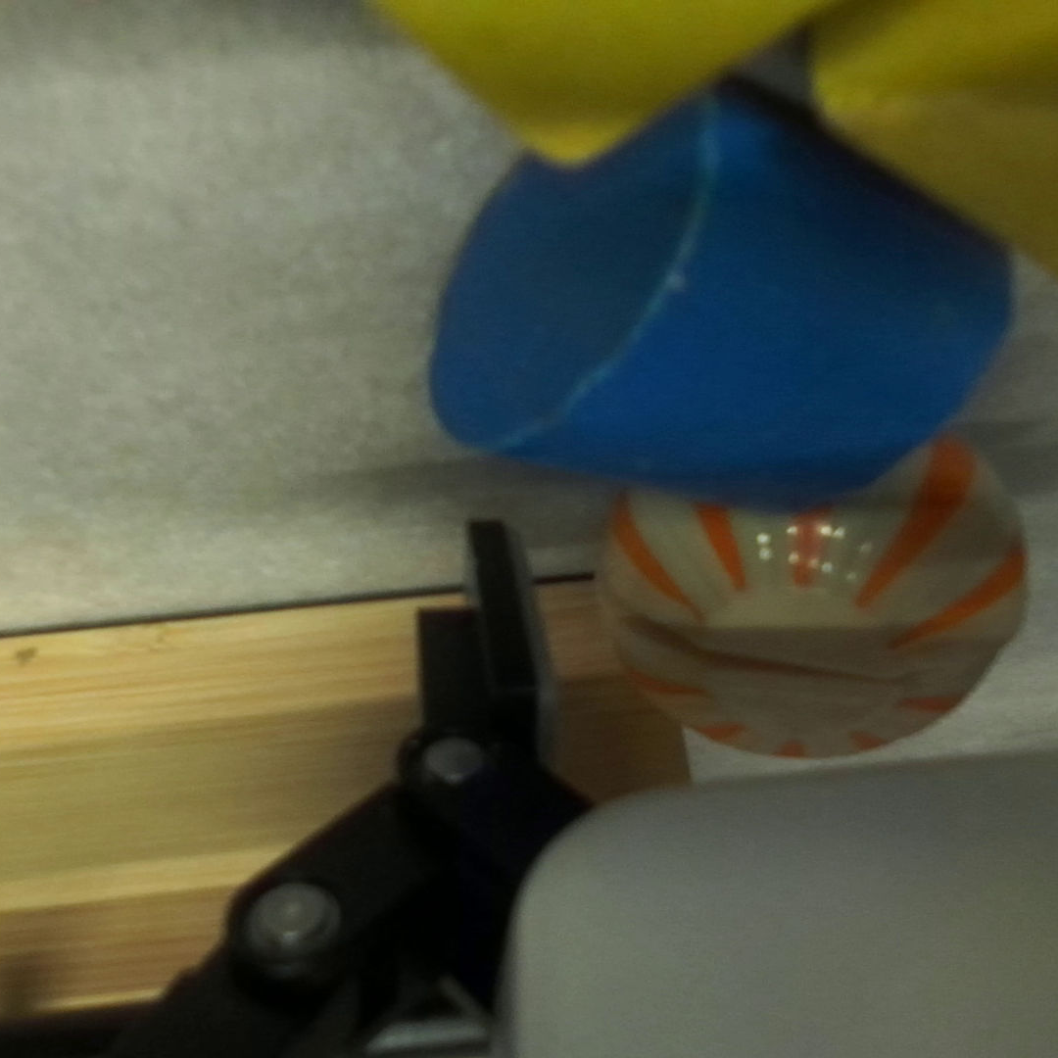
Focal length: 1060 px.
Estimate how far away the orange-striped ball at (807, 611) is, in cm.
13.2
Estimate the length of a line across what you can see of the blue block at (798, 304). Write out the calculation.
Real span ≈ 5.2 cm
Opposite edges: (468, 235), (998, 347)
Span in the image = √((998 - 468)² + (347 - 235)²) = 542 px
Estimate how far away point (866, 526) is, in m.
0.125
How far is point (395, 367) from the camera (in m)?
0.137
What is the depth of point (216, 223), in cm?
11.0
